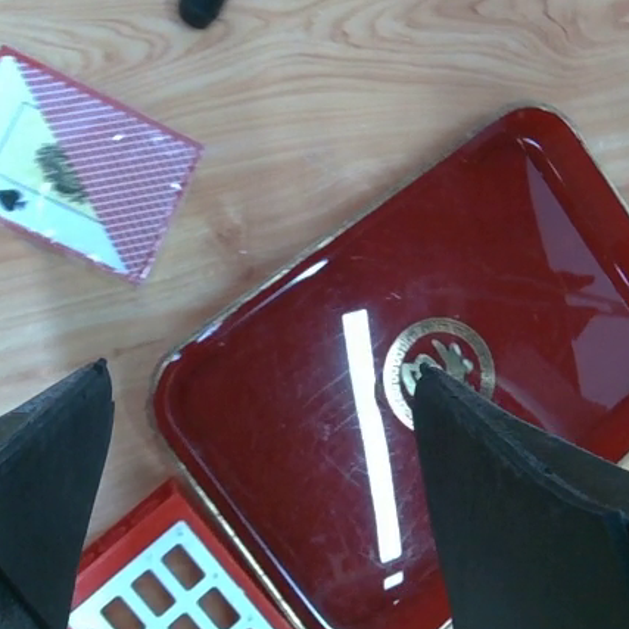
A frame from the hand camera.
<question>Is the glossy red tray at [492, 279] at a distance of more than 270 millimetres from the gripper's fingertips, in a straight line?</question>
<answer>no</answer>
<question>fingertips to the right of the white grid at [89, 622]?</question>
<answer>yes</answer>
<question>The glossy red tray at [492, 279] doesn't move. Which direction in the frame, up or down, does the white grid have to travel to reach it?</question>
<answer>up</answer>
